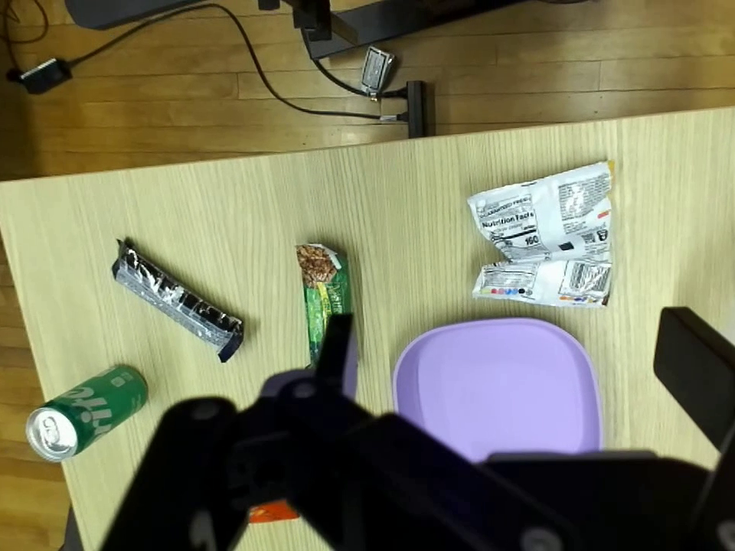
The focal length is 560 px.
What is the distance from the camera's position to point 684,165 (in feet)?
1.451

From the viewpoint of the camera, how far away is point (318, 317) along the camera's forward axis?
53.1 cm

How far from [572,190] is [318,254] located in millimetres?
230

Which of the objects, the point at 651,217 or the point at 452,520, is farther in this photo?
the point at 651,217

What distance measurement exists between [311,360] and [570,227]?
0.273m

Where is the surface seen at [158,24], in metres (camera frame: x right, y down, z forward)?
(-0.470, -0.566, 1.287)

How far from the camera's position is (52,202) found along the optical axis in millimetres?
598

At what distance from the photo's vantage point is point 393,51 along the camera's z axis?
1.179 metres

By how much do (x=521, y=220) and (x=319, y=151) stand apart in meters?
0.193

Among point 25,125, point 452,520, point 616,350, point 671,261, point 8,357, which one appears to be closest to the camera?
point 452,520

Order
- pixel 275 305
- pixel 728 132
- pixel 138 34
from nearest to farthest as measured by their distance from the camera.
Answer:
pixel 728 132 < pixel 275 305 < pixel 138 34

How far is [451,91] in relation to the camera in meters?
1.169

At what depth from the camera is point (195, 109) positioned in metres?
1.313

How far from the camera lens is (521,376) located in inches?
20.40

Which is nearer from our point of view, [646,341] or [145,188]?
[646,341]

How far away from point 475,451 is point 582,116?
0.827 metres

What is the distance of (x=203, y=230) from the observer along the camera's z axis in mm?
564

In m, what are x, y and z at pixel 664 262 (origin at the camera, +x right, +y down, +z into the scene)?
(0.255, -0.011, 0.465)

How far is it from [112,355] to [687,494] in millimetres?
636

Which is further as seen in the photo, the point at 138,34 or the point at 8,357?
the point at 8,357

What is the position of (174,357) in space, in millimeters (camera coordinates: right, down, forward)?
(-203, 86, 608)

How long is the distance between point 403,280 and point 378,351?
77 mm

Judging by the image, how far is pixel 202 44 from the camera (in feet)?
4.175
